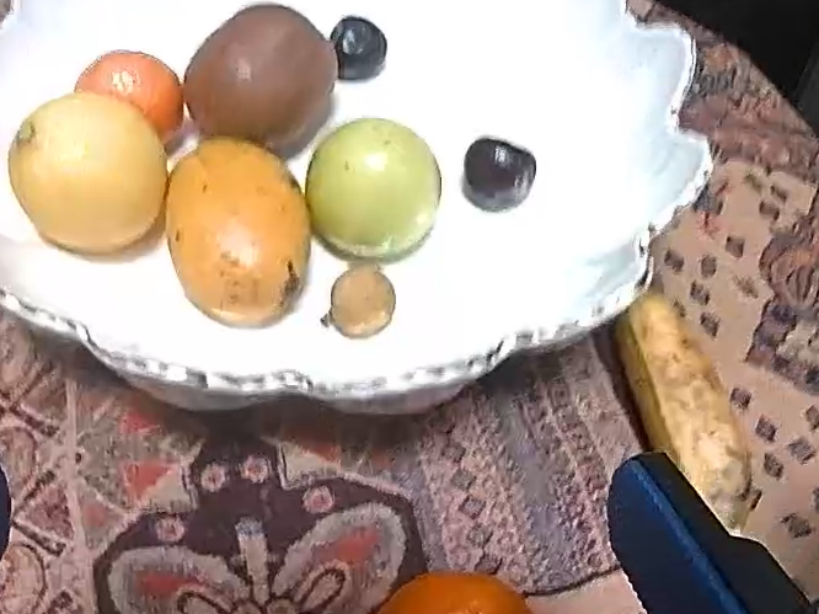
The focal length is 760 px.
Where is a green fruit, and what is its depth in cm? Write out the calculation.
Position in the image: (375, 179)
Edges: (305, 188), (440, 188)
Span in pixels = 440 - 305 = 135 px
Actual span ≈ 4.7 cm
Depth = focal length * actual span / span in pixels = 760 * 4.7 / 135 = 26.5 cm
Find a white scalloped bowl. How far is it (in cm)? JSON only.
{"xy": [512, 33], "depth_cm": 32.6}
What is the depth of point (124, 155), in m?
0.247
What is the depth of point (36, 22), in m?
0.305
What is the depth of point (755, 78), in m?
0.348
